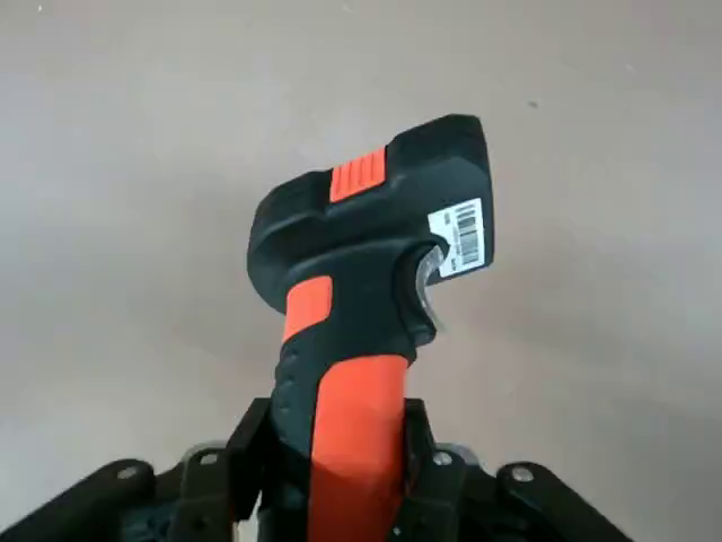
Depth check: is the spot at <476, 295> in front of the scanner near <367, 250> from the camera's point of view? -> no
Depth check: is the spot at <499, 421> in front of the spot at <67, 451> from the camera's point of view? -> yes
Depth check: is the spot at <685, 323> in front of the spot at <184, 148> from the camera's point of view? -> yes
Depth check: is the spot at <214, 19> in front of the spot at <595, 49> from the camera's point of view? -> no
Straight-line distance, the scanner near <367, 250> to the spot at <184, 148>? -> A string stretched from the scanner near <367, 250> to the spot at <184, 148> would measure 13.4 inches.
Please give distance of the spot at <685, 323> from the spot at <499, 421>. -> The estimated distance from the spot at <499, 421> to the spot at <685, 323> is 6.1 inches.
